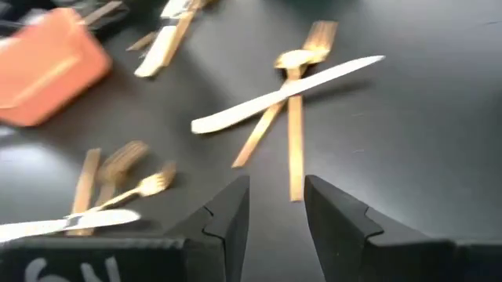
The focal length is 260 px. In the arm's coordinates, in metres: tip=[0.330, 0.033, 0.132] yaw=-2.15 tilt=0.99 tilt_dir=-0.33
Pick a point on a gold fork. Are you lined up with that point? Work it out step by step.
Gold fork: at (154, 184)
Where the gripper would land, going straight down: (322, 246)
Offset right in the picture ≈ -0.183 m
Offset up in the picture ≈ 0.077 m
Picture right, in the arm's axes = (cos(yaw), sin(yaw)) = (cos(-2.15), sin(-2.15)) = (-0.547, -0.837)
Picture up, in the arm's axes = (-sin(yaw), cos(yaw)) = (0.837, -0.547)
Move = offset right · picture right + offset up · picture up = -0.183 · (-0.547, -0.837) + 0.077 · (0.837, -0.547) = (0.165, 0.111) m
Goal = tip + move = (0.330, 0.033) + (0.165, 0.111) = (0.495, 0.144) m
Distance to move = √(0.165² + 0.111²) = 0.199 m
Lined up (within 0.02 m)? 0.199 ≥ 0.02, so no
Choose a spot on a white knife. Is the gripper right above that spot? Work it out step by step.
White knife: at (216, 121)
Where the gripper would land, going straight down: (322, 246)
Offset right in the picture ≈ -0.104 m
Offset up in the picture ≈ 0.148 m
Picture right, in the arm's axes = (cos(yaw), sin(yaw)) = (cos(-2.15), sin(-2.15)) = (-0.547, -0.837)
Picture up, in the arm's axes = (-sin(yaw), cos(yaw)) = (0.837, -0.547)
Move = offset right · picture right + offset up · picture up = -0.104 · (-0.547, -0.837) + 0.148 · (0.837, -0.547) = (0.181, 0.006) m
Goal = tip + move = (0.330, 0.033) + (0.181, 0.006) = (0.511, 0.039) m
Distance to move = √(0.181² + 0.006²) = 0.181 m
Lined up (within 0.02 m)? 0.181 ≥ 0.02, so no
